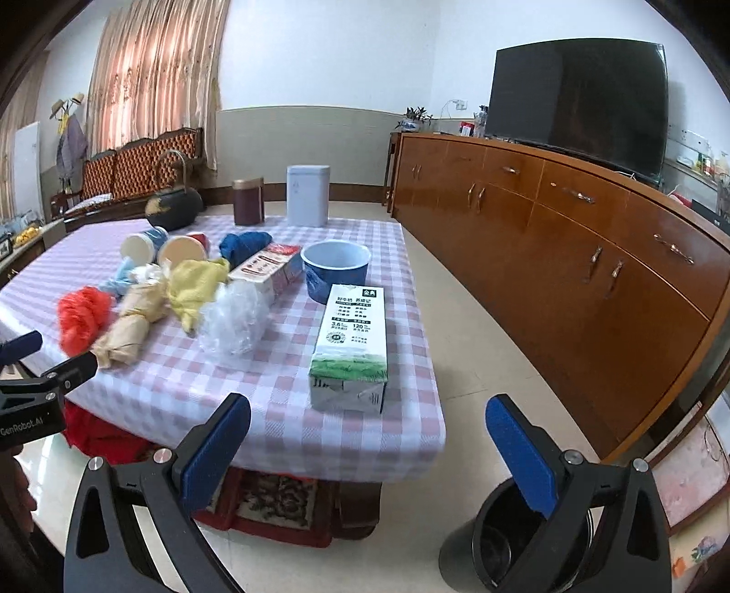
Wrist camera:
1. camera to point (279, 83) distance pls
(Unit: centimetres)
Approximately 183.4 cm.
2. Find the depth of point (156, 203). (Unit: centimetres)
Approximately 45.6 cm.
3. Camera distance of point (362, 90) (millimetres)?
Around 2029 mm.
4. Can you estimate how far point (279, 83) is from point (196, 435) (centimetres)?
About 289.6 cm, straight-line.
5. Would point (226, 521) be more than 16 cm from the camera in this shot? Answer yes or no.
yes
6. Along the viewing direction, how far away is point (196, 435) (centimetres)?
Around 7.3 cm.
